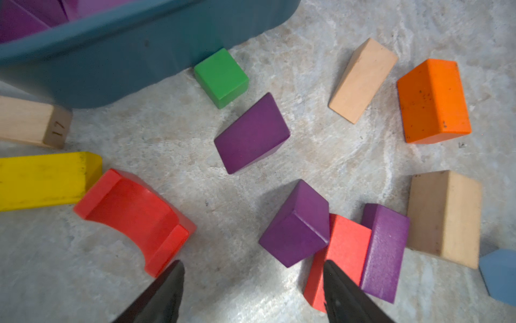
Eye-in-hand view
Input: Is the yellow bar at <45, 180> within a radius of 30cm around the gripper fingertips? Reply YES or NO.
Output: YES
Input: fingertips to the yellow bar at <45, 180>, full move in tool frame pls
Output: 12.5cm left, then 3.1cm up, then 2.9cm forward
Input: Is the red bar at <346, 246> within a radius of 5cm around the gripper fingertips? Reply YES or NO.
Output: NO
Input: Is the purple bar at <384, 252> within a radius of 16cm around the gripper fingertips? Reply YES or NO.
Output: YES
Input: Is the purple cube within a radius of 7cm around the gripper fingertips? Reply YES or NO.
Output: YES
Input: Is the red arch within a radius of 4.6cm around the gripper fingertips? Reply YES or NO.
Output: NO
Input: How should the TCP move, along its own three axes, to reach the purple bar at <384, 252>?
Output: 9.3cm right, then 2.4cm down, then 2.7cm forward
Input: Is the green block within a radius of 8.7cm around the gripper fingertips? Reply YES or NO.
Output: NO
